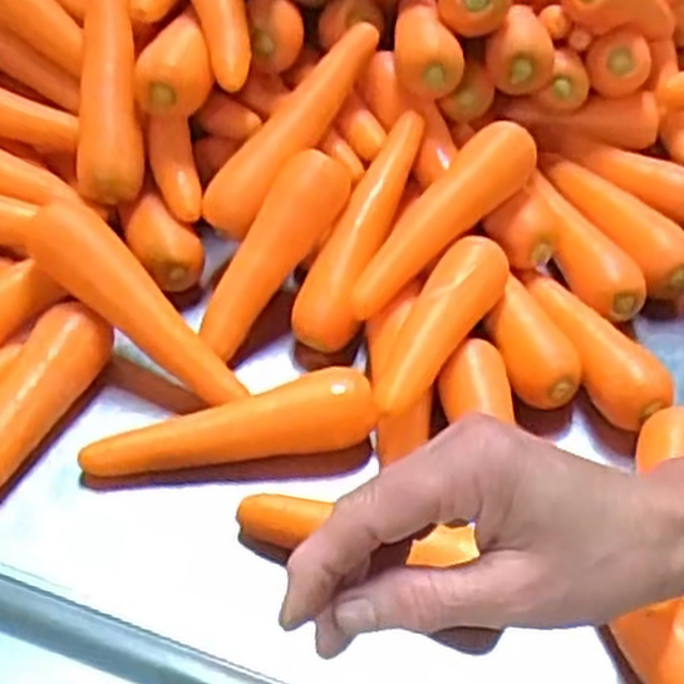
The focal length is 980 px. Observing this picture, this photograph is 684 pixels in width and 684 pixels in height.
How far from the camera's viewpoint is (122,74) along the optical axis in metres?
0.68

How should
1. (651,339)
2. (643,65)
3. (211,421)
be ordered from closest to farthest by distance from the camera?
(211,421) → (651,339) → (643,65)

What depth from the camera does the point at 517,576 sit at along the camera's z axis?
298 millimetres

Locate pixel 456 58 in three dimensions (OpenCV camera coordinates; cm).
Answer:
(8.2, -19.8, 68.9)

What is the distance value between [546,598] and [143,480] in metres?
0.34

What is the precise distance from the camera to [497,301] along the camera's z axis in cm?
66.0

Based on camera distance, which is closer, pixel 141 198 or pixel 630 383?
pixel 630 383

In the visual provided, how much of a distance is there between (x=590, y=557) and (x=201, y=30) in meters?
0.52

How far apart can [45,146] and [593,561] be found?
0.56 meters

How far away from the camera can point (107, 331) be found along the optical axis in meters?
0.63

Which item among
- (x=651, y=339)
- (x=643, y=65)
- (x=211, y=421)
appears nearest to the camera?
(x=211, y=421)

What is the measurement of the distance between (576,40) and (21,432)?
20.22 inches

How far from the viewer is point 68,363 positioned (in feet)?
2.00

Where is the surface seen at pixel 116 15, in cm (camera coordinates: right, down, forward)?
(-15.1, -22.1, 69.1)

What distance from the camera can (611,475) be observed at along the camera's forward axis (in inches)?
12.54

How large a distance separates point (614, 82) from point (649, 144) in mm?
100

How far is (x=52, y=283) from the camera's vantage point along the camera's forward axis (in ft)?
2.09

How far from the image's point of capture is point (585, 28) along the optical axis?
764mm

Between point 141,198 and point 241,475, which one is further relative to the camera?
point 141,198

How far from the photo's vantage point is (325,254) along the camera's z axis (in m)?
0.68

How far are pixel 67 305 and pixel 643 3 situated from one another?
487 mm

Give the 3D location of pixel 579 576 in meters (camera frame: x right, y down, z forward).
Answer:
(0.075, 0.074, 0.300)
